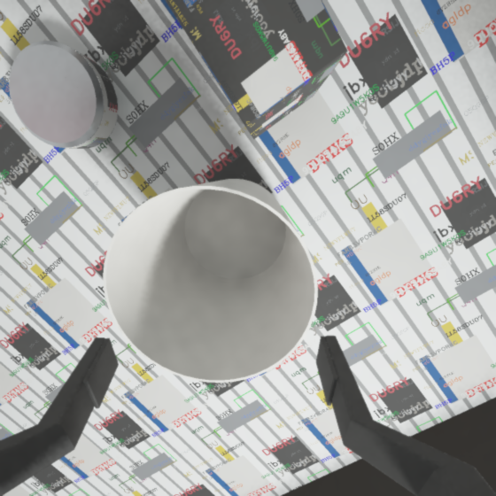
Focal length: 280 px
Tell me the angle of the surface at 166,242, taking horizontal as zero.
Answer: 87 deg
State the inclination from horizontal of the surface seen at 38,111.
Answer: 0 deg
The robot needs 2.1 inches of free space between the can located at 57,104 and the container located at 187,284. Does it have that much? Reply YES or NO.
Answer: YES
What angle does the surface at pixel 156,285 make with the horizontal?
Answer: 87 deg
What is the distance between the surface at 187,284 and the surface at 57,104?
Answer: 7.7 inches
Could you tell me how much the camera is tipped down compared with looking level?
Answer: 72 deg
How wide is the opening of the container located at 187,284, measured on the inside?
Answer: 4.8 inches
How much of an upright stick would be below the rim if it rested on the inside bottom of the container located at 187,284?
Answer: 5.8 inches
